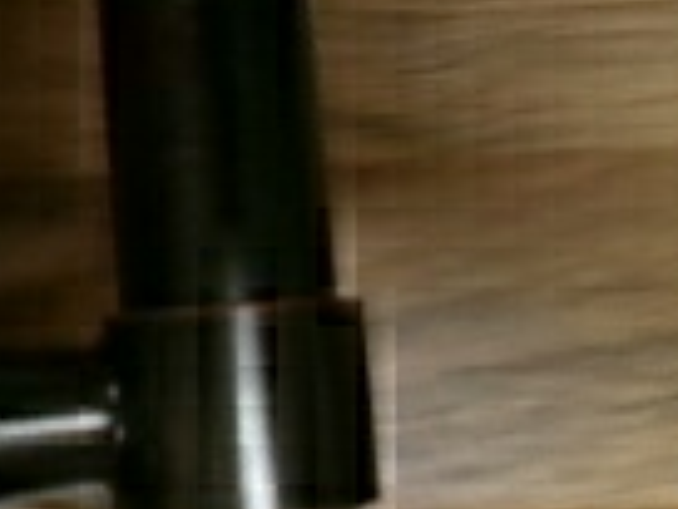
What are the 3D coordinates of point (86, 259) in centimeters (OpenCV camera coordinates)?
(-3.5, 0.1, 21.4)

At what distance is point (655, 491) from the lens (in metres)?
0.223

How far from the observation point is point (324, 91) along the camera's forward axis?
219mm

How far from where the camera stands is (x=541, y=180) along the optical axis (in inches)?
8.72

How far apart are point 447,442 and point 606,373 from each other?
24 millimetres

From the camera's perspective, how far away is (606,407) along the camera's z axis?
222 millimetres

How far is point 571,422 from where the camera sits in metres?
0.221

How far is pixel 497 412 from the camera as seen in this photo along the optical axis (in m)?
0.220

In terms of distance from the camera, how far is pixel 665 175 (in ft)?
0.733

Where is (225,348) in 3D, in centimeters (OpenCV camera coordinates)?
(-1.0, 0.9, 14.0)

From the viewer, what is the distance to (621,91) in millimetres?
223

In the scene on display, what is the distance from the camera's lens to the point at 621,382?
0.729 ft

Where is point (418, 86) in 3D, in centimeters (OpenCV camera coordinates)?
(1.1, -2.4, 22.0)
